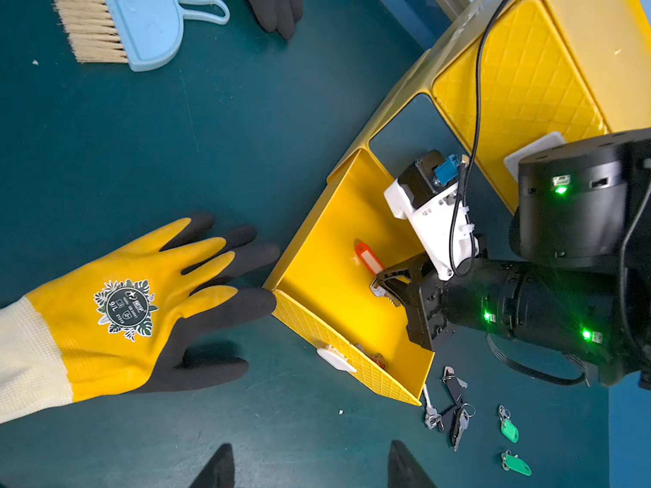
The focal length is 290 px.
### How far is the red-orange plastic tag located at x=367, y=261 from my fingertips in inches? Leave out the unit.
10.1

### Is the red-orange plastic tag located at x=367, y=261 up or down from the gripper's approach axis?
down

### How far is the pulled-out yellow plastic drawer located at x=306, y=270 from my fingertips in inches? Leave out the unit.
8.8

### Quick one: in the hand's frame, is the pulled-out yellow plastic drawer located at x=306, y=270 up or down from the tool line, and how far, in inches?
down: 1.9

